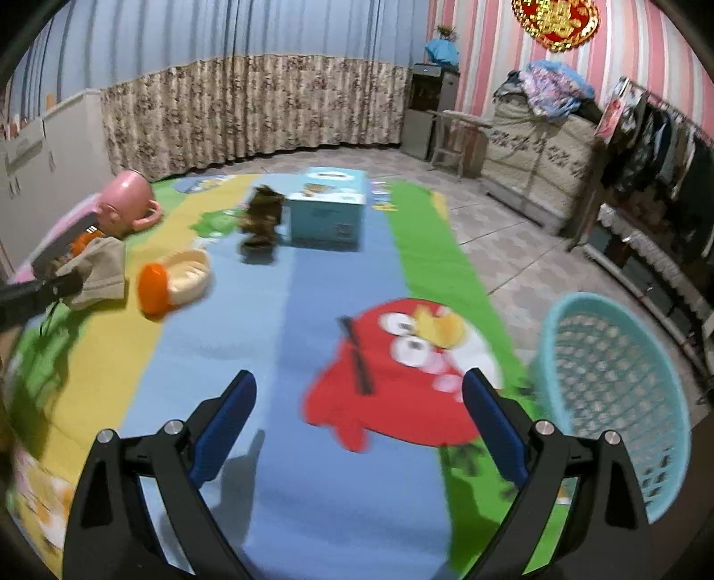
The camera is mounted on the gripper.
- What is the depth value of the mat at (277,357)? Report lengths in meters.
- roughly 0.174 m
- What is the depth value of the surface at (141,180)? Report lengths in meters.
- roughly 0.267 m
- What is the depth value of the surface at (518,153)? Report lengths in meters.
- roughly 1.512 m
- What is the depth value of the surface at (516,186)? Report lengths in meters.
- roughly 1.636 m
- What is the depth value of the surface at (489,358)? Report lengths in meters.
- roughly 0.186 m
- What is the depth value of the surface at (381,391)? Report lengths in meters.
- roughly 0.163 m
